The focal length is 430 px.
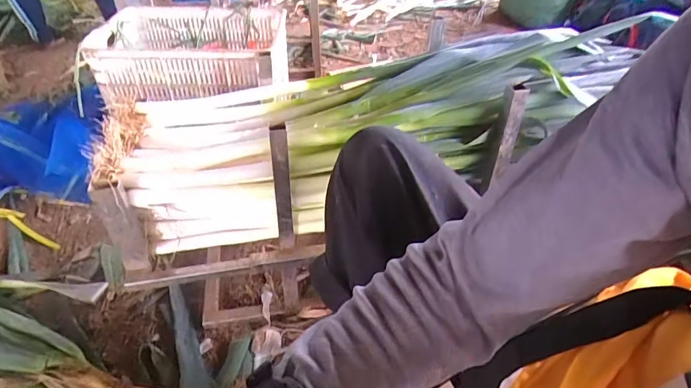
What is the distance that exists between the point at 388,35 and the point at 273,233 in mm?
1966

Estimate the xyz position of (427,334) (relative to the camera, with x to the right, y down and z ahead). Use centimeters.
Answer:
(6.0, 10.2, 31.5)

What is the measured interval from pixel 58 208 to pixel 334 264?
2.957 ft

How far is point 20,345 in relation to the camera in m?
0.76

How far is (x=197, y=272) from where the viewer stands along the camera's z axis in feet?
2.37

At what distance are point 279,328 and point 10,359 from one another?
17.90 inches

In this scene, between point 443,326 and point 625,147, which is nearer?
point 625,147

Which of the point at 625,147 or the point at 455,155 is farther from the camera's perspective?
the point at 455,155

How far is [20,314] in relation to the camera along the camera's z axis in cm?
85.8

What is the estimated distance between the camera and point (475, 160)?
0.72 meters

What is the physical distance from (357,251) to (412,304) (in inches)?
10.62

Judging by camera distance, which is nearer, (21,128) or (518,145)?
(518,145)

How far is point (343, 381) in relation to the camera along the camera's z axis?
0.29 meters

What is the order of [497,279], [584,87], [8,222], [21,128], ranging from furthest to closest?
[21,128], [8,222], [584,87], [497,279]

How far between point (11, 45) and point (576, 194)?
255.0 centimetres

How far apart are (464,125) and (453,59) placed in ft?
0.51

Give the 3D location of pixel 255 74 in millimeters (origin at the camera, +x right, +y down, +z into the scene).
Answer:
(-260, -345, 1248)

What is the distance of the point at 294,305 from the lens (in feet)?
2.77

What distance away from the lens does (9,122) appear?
131.2cm

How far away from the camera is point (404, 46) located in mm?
2325

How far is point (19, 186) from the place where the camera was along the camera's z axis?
1.16 m

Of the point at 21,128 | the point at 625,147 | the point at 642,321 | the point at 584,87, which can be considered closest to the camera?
the point at 625,147

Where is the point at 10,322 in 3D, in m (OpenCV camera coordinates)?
(-0.644, 0.248, 0.833)
